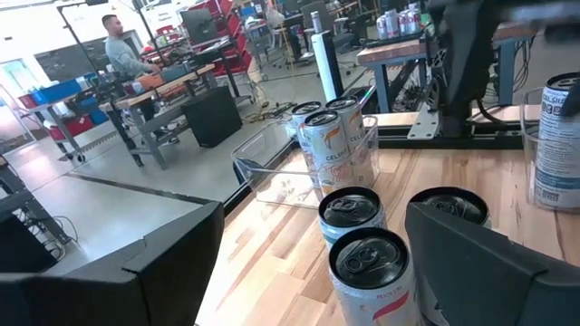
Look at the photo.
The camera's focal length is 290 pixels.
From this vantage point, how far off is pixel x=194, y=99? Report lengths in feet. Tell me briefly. 11 ft or so.
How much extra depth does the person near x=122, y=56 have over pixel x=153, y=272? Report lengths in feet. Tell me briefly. 11 ft behind.
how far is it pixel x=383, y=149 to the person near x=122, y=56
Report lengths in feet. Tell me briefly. They're about 12 ft apart.
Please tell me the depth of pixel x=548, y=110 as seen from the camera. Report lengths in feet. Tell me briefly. 1 ft or so.
